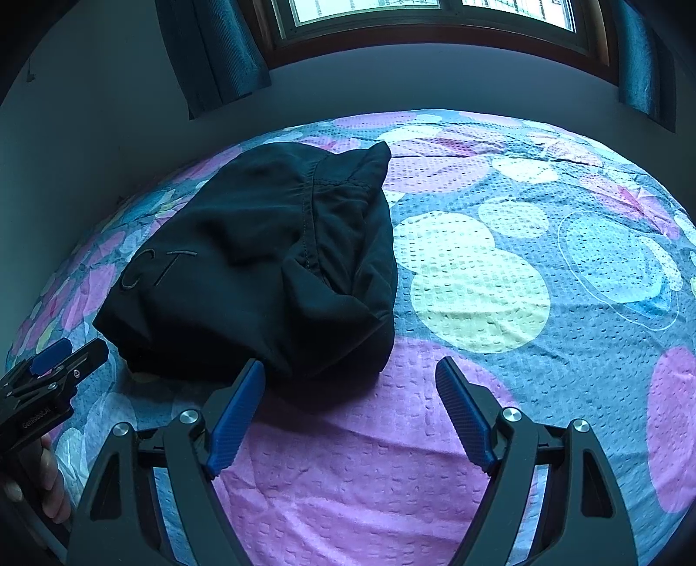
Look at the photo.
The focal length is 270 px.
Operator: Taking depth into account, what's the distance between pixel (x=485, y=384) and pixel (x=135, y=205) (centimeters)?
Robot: around 89.0 cm
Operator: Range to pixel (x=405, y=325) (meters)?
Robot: around 0.162 m
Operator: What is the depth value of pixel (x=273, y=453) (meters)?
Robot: around 0.119 m
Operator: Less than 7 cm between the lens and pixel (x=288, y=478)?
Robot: nope
